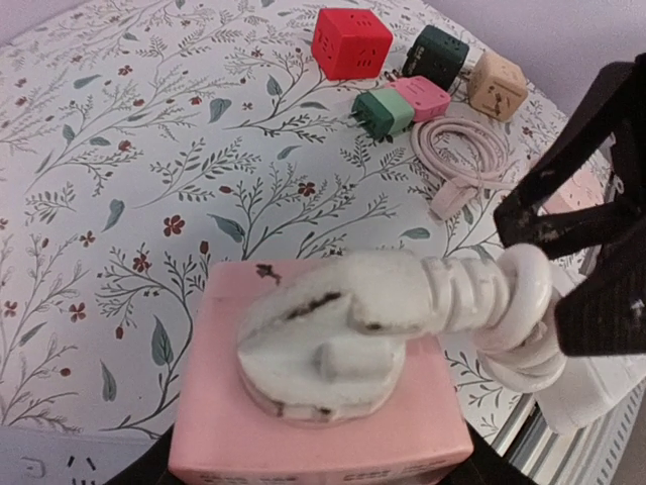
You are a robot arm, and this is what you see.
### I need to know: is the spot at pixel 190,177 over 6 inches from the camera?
Yes

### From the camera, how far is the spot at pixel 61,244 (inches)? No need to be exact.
8 inches

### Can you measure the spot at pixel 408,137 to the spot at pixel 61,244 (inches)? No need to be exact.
12 inches

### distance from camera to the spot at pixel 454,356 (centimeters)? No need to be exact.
23 centimeters

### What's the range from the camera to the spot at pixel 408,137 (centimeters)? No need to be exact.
31 centimeters

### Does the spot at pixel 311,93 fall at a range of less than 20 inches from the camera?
Yes

